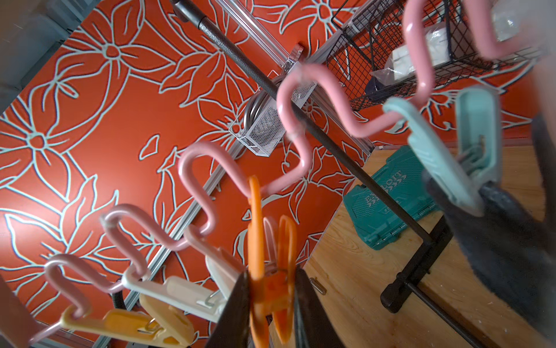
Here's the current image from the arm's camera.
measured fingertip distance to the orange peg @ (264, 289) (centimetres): 1.5
